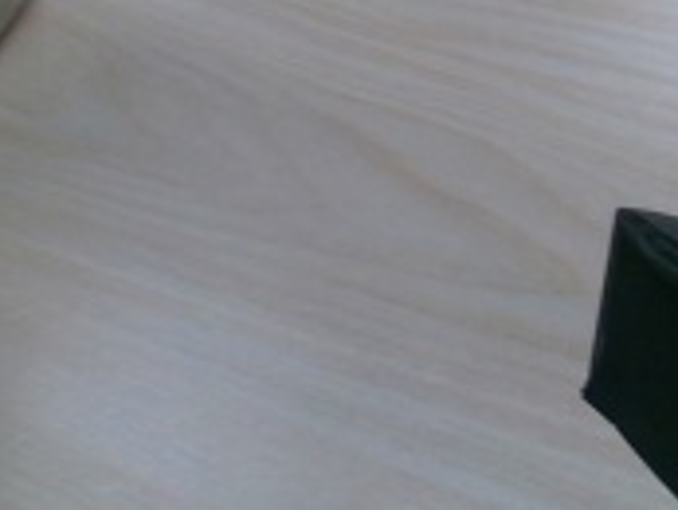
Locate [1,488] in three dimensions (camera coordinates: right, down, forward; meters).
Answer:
(-0.062, 0.044, 0.153)

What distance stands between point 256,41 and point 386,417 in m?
0.101

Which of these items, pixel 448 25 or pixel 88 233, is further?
pixel 448 25

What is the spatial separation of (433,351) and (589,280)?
37 millimetres

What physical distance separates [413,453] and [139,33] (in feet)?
0.402

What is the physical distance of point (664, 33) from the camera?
0.224 metres

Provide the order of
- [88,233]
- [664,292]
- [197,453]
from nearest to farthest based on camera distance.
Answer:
[664,292] < [197,453] < [88,233]

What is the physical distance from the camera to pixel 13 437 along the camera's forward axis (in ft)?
0.517

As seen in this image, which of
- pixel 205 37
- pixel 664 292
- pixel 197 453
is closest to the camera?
pixel 664 292

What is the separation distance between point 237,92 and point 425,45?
0.049 m

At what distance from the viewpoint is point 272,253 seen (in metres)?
0.183

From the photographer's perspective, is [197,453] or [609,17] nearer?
[197,453]

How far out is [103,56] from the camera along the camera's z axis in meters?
0.206

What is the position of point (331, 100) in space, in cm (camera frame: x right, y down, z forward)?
(-0.2, -3.7, 20.5)

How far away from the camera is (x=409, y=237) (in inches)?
7.40

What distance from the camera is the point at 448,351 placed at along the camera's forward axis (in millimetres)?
176

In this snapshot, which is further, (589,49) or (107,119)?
(589,49)

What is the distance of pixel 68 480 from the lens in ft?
0.508

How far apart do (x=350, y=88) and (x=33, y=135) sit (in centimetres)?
7.7

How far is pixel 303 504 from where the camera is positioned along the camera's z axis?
0.158 meters

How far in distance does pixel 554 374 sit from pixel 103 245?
0.095 meters

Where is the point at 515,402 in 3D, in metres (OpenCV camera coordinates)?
(0.033, 0.028, 0.172)

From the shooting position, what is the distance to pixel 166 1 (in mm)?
218
